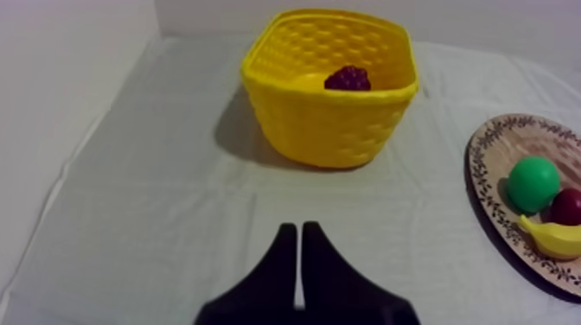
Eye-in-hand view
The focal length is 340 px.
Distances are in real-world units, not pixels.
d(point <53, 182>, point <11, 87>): 0.147 meters
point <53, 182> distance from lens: 0.373 meters
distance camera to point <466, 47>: 0.636 meters
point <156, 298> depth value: 0.281 meters
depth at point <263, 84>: 0.320 meters
